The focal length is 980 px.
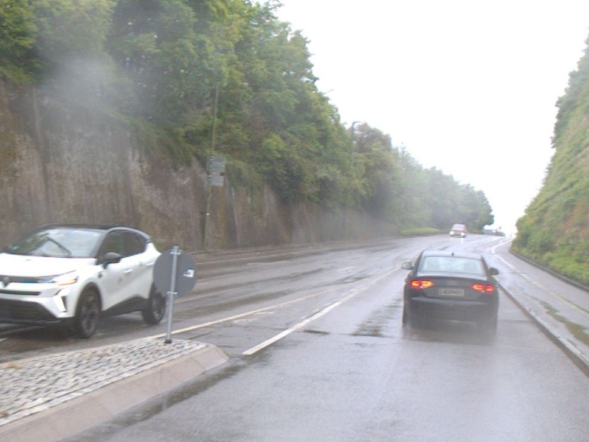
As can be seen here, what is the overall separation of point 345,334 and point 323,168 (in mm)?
48247

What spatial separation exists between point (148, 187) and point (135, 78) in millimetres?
5202

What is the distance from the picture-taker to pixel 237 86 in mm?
47480

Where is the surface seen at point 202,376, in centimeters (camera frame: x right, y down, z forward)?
(-101, 162, 1070)

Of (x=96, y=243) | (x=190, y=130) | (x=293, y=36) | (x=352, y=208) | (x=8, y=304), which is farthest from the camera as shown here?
(x=352, y=208)

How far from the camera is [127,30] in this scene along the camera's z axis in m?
37.2

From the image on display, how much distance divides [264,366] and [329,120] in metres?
47.8

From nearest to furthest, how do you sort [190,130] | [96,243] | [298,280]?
[96,243], [298,280], [190,130]

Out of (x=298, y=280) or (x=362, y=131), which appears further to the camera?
(x=362, y=131)

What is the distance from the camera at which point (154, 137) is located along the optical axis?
36025 mm

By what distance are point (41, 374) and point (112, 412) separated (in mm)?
1225

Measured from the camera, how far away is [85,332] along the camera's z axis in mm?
13796

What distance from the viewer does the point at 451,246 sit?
17680mm

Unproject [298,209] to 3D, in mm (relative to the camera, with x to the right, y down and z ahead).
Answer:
(236, -623, 57214)

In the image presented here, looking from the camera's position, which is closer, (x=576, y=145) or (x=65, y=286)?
(x=65, y=286)

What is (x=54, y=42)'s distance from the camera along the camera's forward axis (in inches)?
1146

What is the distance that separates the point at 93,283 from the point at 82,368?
447 cm

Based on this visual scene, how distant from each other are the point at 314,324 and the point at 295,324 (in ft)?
1.61

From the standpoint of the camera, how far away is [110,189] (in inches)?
1259

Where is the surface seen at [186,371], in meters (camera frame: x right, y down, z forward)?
(-1.15, 1.53, 10.45)

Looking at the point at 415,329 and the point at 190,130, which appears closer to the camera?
the point at 415,329

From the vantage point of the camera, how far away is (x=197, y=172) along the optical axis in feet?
134

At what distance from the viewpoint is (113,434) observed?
7.29 meters
